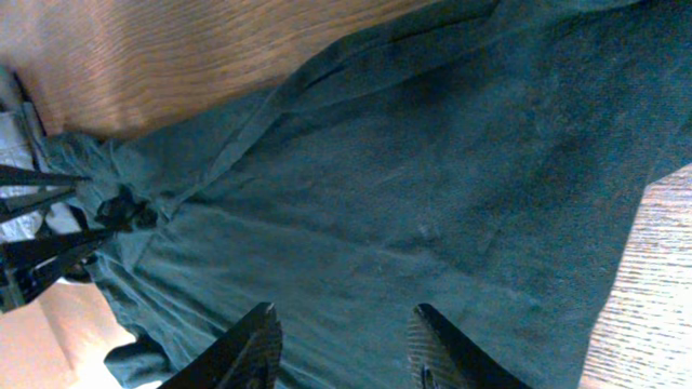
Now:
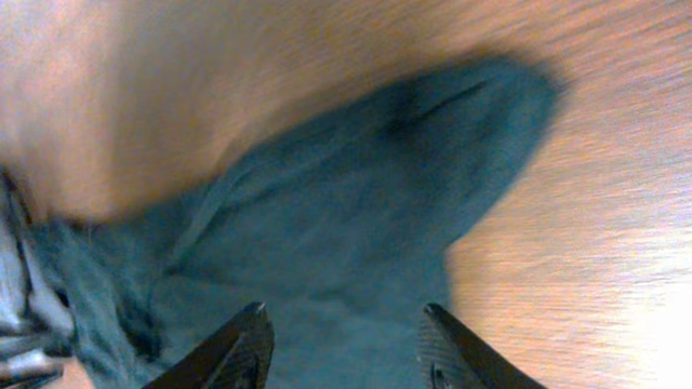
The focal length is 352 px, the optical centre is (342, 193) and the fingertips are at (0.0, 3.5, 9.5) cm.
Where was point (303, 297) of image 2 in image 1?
[377, 246]
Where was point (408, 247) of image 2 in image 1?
[563, 194]
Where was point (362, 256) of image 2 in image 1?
[479, 202]
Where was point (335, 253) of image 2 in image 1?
[438, 195]
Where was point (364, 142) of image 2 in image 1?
[538, 34]
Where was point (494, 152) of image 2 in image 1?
out of view
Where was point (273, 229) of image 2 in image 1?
[349, 157]
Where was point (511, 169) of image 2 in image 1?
out of view
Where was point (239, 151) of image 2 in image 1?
[320, 46]
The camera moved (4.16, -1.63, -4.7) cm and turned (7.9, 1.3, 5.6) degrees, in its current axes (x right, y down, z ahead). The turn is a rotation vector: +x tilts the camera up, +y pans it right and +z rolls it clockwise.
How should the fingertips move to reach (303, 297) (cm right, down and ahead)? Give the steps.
Same point in image 1: (377, 246)
Lens distortion: small
Without the rotation = (377, 246) rotated by (-7.9, -1.3, -5.6) degrees = (377, 293)
Disparity in x = 377 - 303 = 74 px
Pixels from centre = 377 - 342 = 35 px
Depth = (focal length * move right - pixels from centre * move ahead) / disparity = (352 * 4.16 - 35 * (-4.7)) / 74 = (1464.32 - (-164.5)) / 74 = 1628.82 / 74 = 22.0 cm
Right of the camera = (x - centre x) * depth / focal length = (303 - 342) * 22.0 / 352 = -2.4 cm
Down from the camera = (y - centre y) * depth / focal length = (297 - 193) * 22.0 / 352 = 6.5 cm
From the fingertips = (right, down, depth) - fingertips = (-2.4, 6.5, 22.0) - (0.0, 3.5, 9.5) = (-2.4, 3.0, 12.5) cm
Between the fingers? no
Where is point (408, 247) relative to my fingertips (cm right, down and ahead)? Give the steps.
Same point in image 1: (563, 194)
Lens distortion: small
Without the rotation = (563, 194) rotated by (-7.9, -1.3, -5.6) degrees = (555, 221)
Disparity in x = 555 - 408 = 147 px
Pixels from centre = 555 - 342 = 213 px
Depth = (focal length * move right - pixels from centre * move ahead) / disparity = (352 * 4.16 - 213 * (-4.7)) / 147 = (1464.32 - (-1001.1)) / 147 = 2465.42 / 147 = 16.8 cm
Right of the camera = (x - centre x) * depth / focal length = (408 - 342) * 16.8 / 352 = 3.1 cm
Down from the camera = (y - centre y) * depth / focal length = (247 - 193) * 16.8 / 352 = 2.6 cm
From the fingertips = (right, down, depth) - fingertips = (3.1, 2.6, 16.8) - (0.0, 3.5, 9.5) = (3.1, -0.9, 7.3) cm
Between the fingers? no
